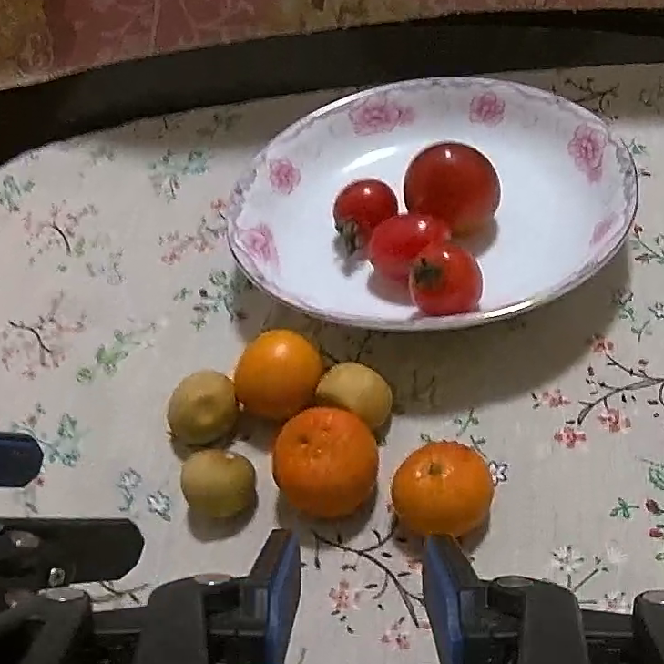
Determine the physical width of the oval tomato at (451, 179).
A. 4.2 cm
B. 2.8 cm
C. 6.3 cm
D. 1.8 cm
A
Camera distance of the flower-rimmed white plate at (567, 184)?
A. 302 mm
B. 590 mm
A
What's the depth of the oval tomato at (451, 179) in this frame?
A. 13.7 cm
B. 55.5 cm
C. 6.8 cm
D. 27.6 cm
D
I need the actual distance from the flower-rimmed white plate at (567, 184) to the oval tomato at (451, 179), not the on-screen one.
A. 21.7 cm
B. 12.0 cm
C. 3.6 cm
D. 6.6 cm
D
